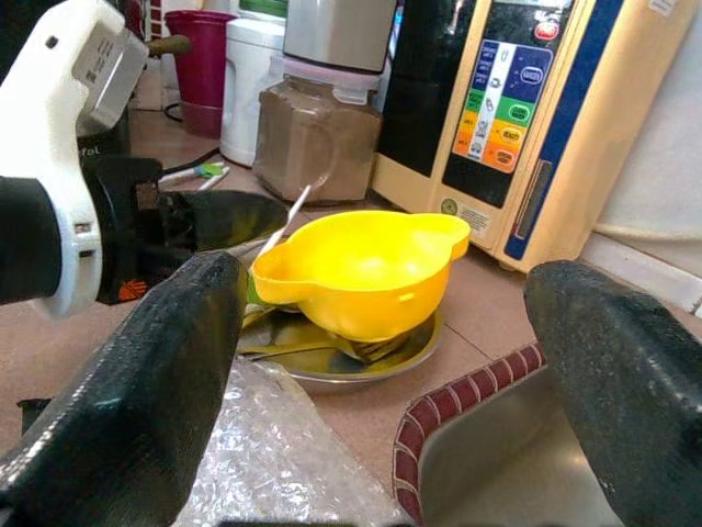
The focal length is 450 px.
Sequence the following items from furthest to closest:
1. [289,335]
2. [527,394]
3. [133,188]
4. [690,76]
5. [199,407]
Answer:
[690,76] > [527,394] > [289,335] > [133,188] > [199,407]

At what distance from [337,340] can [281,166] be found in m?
0.241

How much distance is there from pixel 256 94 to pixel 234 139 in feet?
0.212

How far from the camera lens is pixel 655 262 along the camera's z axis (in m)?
0.434

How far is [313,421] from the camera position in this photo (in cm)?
17.3

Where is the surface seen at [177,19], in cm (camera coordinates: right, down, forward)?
(-22.8, -31.2, 56.7)

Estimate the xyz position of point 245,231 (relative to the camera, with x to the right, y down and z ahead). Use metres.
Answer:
(-0.057, -0.015, 0.236)

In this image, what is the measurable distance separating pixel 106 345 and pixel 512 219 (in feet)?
1.181

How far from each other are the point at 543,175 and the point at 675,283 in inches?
7.89

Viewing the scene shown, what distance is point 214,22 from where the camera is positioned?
57.6cm

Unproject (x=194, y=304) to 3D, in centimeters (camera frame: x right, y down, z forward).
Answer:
(-2.6, 0.8, 7.3)

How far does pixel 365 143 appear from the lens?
45.9 centimetres

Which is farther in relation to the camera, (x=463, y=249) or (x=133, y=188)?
(x=463, y=249)

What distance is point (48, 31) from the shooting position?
0.509 feet

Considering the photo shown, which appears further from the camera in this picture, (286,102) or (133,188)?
(286,102)

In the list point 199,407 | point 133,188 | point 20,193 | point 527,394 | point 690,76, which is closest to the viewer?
point 199,407

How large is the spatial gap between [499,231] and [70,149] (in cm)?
32.7

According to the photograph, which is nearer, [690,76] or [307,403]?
[307,403]

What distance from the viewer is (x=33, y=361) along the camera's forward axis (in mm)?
223

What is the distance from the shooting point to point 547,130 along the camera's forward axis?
34.3 cm

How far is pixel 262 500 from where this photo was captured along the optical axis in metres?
0.140

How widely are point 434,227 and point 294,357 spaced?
128 mm

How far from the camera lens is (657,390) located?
0.063m
